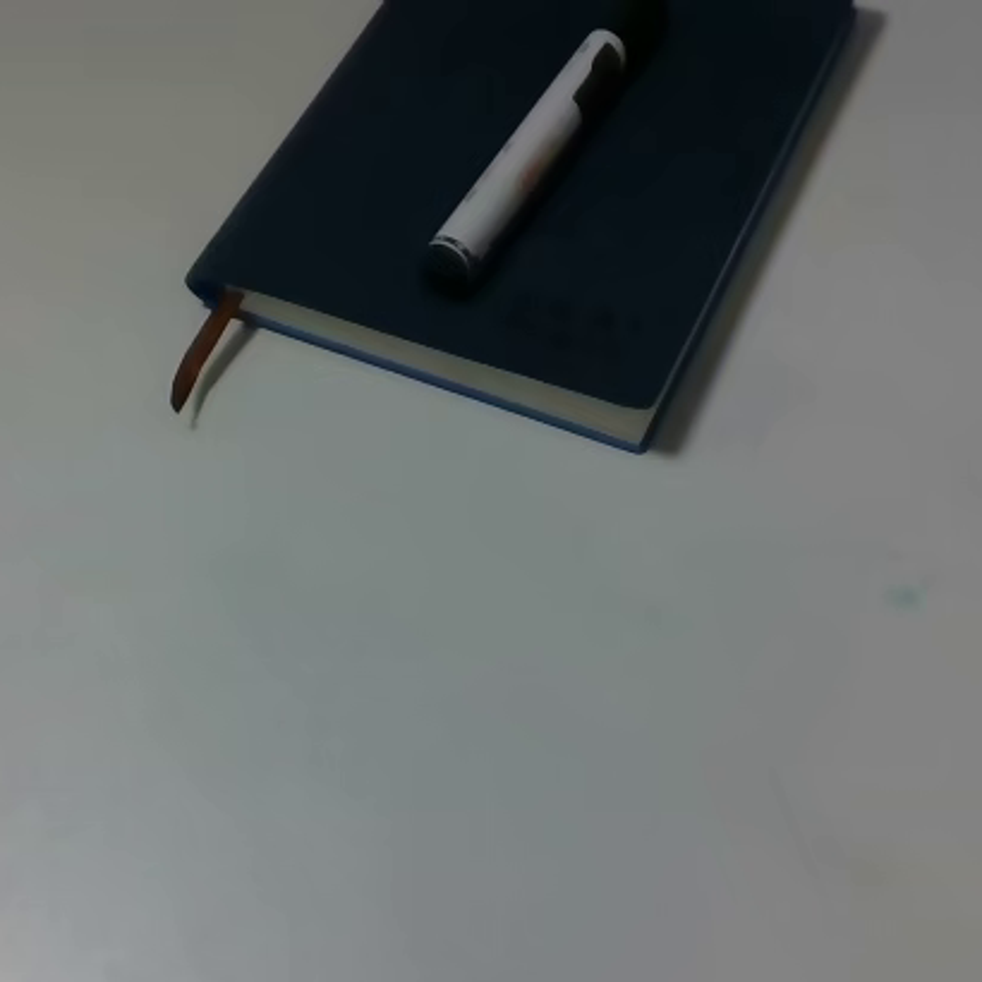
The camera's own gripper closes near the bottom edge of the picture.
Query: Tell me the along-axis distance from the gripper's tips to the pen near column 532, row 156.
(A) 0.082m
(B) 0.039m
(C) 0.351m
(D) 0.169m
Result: (C) 0.351m
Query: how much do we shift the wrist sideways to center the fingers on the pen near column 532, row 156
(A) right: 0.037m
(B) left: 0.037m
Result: (A) right: 0.037m
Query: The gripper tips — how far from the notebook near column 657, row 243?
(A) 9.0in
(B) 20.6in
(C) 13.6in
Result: (C) 13.6in
